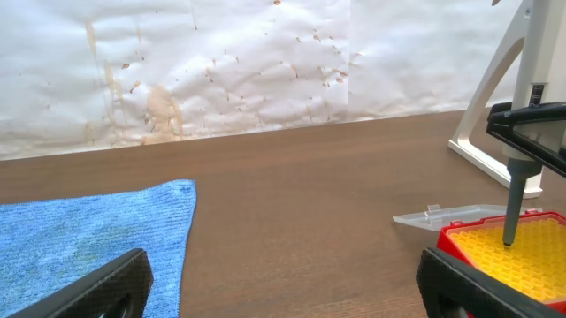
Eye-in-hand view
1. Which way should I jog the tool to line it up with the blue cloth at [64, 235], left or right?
left
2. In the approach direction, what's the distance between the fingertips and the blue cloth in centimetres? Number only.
19.2
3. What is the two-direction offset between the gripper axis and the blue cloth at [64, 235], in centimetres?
left by 28.5, down by 17.4
